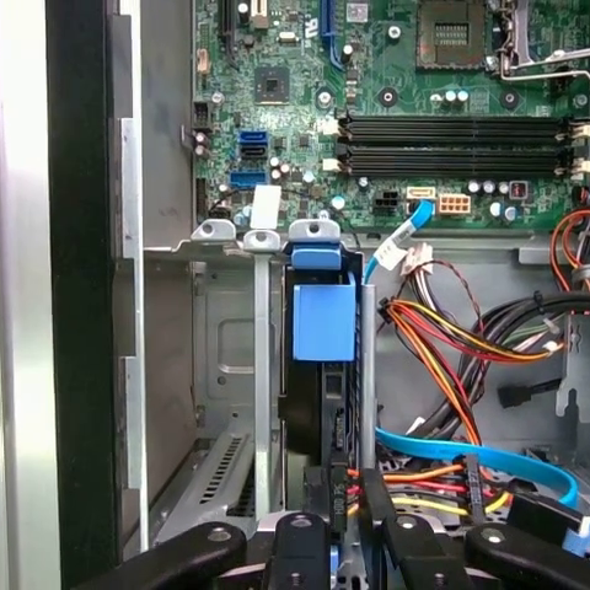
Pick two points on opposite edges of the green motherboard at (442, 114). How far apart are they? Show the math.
Actual span ≈ 24.1 cm
Edge pixels: (194, 114), (586, 114)
Span in the image = 586 − 194 = 392 px
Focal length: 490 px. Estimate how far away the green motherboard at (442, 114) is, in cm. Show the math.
Depth = focal length × actual span ÷ span in the image = 490 × 24.1 ÷ 392 = 30.1 cm
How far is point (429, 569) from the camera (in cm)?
8.8
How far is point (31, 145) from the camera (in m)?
0.320
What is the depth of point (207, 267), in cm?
32.1
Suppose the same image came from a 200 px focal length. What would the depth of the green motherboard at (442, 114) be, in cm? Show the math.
Depth = focal length × actual span ÷ span in the image = 200 × 24.1 ÷ 392 = 12.3 cm
